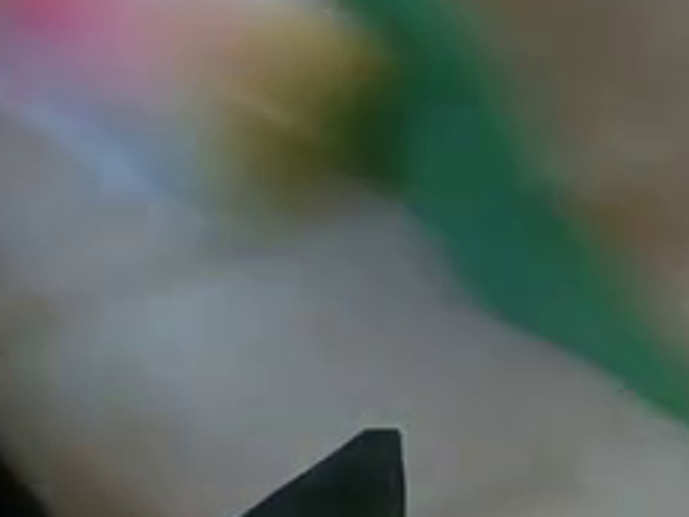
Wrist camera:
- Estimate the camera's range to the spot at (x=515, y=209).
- About 5.7 inches.
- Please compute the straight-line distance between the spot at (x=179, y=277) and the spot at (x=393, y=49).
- About 1.9 inches.
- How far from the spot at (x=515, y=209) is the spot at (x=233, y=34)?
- About 1.9 inches.
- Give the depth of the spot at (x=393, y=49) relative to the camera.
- About 5.5 inches.
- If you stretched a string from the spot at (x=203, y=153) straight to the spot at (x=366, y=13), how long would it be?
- About 1.3 inches.
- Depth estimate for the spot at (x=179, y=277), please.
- About 6.1 inches.
